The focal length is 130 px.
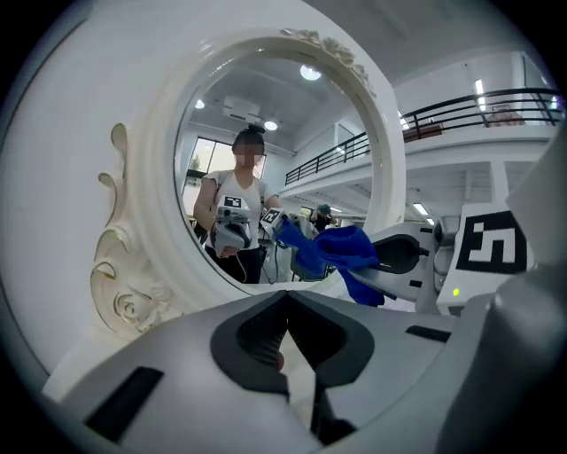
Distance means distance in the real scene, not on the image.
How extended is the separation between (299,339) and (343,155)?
4.327 metres

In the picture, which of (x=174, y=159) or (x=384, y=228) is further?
(x=384, y=228)

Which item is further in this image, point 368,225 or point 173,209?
point 368,225

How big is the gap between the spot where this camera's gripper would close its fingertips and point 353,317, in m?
0.058

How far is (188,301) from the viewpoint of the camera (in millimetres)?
129

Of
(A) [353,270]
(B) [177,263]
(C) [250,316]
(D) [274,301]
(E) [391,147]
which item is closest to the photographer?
(C) [250,316]

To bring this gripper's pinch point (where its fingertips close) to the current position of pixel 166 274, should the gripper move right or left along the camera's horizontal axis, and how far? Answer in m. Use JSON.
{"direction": "left", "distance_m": 0.143}

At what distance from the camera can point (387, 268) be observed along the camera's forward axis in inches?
4.81

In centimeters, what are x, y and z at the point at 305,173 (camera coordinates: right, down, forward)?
(79.6, -209.2, 519.6)

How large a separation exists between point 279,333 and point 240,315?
0.157 feet

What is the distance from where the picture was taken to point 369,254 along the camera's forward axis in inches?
5.62

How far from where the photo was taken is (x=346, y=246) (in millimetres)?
146

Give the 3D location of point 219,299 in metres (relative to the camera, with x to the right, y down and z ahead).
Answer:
(-0.084, 0.094, 0.146)

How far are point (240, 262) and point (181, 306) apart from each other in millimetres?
580

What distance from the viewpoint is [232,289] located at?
168 millimetres

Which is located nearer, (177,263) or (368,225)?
(177,263)

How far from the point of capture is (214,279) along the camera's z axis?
151 millimetres

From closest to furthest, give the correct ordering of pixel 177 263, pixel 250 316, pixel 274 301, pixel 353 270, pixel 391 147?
pixel 250 316 < pixel 274 301 < pixel 177 263 < pixel 353 270 < pixel 391 147

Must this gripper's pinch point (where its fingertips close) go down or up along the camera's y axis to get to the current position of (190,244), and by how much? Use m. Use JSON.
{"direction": "up", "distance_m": 0.030}

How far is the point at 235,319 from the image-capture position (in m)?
0.063

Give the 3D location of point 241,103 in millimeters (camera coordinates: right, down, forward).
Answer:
(-1559, -4292, 3617)

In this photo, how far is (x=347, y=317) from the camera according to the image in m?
0.061

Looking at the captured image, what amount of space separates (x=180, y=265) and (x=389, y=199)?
1.420ft

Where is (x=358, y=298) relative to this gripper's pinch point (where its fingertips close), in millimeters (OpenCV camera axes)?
(94, 50, 50)

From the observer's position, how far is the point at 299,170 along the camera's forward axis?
18.238 ft

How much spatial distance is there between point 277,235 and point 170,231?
14.1cm

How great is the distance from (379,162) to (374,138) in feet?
0.240
